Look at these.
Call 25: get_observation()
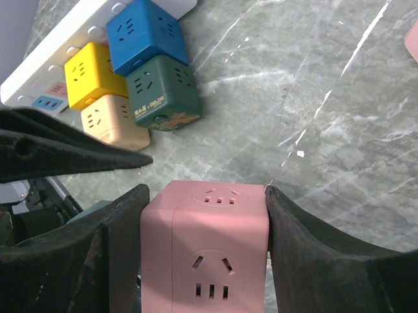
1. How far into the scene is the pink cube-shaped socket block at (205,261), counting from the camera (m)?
0.126m
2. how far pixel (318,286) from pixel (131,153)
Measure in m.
0.128m
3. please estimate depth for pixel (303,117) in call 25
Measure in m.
0.258m
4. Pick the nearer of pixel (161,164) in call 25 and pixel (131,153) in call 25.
pixel (131,153) in call 25
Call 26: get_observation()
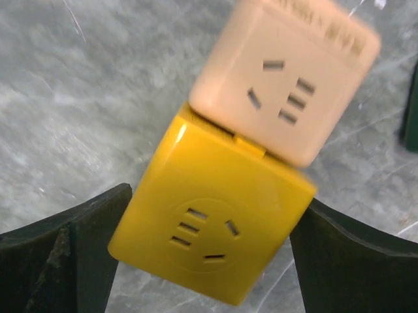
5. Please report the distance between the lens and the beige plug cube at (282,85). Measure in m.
0.101m
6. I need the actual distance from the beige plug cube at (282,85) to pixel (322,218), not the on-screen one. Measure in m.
0.049m
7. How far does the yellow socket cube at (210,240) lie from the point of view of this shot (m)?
0.103m
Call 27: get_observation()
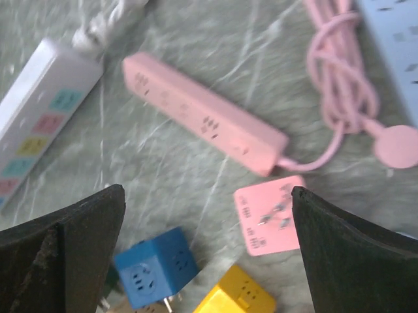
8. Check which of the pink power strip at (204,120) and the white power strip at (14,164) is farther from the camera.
the white power strip
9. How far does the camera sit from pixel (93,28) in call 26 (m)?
0.147m
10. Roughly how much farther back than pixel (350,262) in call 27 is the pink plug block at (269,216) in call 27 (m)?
0.160m
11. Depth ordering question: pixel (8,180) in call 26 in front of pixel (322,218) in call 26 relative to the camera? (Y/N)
N
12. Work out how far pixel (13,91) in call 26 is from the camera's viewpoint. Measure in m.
0.148m
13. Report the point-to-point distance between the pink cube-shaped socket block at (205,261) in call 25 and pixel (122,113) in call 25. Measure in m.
0.242m
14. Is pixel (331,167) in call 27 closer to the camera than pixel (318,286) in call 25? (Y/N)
N
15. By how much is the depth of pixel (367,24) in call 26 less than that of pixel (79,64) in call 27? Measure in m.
0.180m
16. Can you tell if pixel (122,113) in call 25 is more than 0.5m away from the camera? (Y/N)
N
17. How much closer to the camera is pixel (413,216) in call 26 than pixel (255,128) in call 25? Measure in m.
0.102m
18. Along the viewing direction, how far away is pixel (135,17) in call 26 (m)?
0.148m
